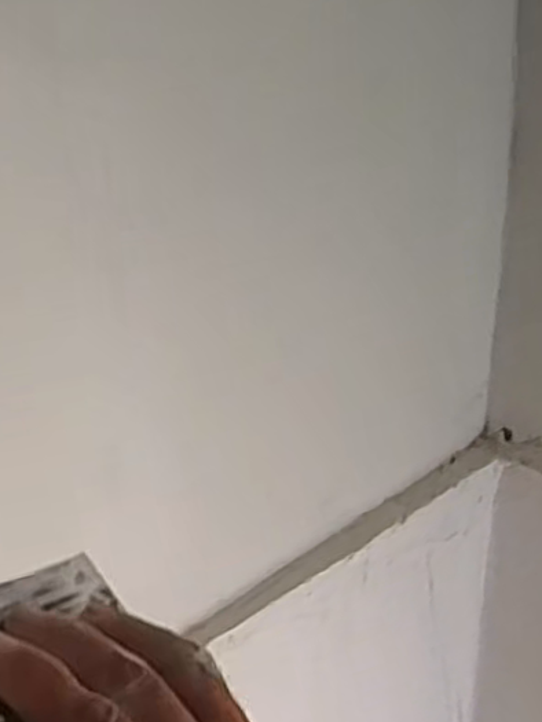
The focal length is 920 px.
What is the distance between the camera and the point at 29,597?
1.138ft

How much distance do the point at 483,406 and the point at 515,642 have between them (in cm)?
24.1

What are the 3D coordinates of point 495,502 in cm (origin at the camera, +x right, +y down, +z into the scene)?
(20.0, 12.6, 80.0)

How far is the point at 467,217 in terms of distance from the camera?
2.369ft

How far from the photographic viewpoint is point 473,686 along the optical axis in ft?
2.95

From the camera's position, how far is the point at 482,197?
71.5cm

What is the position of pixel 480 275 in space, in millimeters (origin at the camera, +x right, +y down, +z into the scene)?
(171, -69, 744)

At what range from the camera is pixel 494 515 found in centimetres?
80.6

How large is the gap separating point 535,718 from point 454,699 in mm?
82

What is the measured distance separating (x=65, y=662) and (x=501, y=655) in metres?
0.67

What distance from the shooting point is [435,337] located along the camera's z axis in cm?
75.6

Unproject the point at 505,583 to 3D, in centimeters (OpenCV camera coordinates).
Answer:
(21.7, 20.6, 82.5)

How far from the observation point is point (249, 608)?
0.61 metres

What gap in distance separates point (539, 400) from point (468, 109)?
243 mm

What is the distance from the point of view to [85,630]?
31.0 cm

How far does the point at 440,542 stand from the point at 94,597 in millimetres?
449

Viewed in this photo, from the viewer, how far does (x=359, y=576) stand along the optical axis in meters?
0.69

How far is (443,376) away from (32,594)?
0.49 metres
